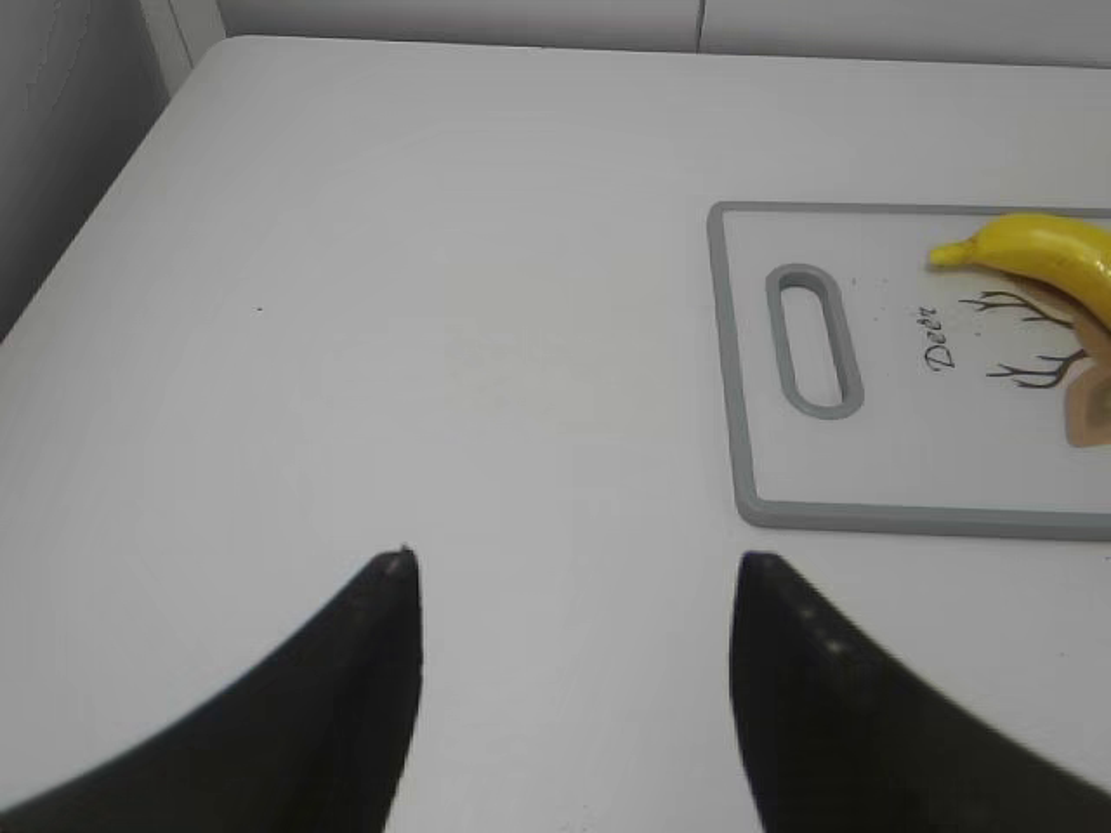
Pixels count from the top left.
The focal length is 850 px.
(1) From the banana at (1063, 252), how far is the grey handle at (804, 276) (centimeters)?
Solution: 13.1 cm
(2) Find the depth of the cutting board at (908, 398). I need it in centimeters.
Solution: 42.7 cm
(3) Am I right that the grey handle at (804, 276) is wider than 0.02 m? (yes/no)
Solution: yes
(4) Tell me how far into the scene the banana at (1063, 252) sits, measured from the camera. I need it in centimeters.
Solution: 45.5 cm
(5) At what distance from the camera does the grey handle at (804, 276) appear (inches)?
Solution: 19.1 in
